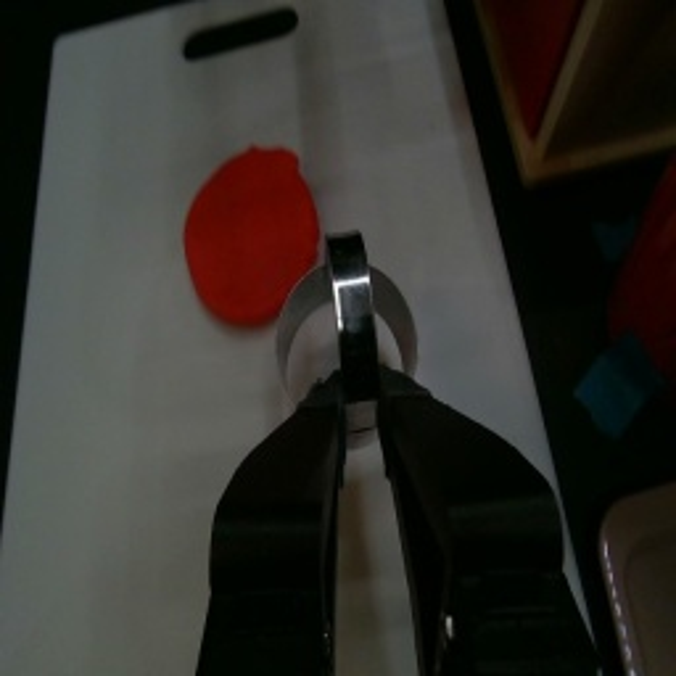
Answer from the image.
Input: Please report the distance between the lens and pixel (x=415, y=294).
Output: The distance from the camera to pixel (x=415, y=294) comes out to 22.3 centimeters.
Input: How far do you reckon pixel (x=43, y=653) is from pixel (x=106, y=415)?
Output: Straight-line distance, pixel (x=43, y=653) to pixel (x=106, y=415): 8.7 centimeters.
Input: Who is nearer to the camera, pixel (x=447, y=534) or pixel (x=43, y=653)?
Output: Comparing how far pixel (x=447, y=534) and pixel (x=43, y=653) are from the camera, the nearer is pixel (x=447, y=534).
Input: In this picture, how far from the camera is pixel (x=228, y=120)?
Output: In camera coordinates, pixel (x=228, y=120) has a depth of 27.3 centimeters.
Input: Who is nearer to the camera, pixel (x=106, y=415) or pixel (x=130, y=141)?
Output: Looking at pixel (x=106, y=415) and pixel (x=130, y=141), the camera sits closer to pixel (x=106, y=415).
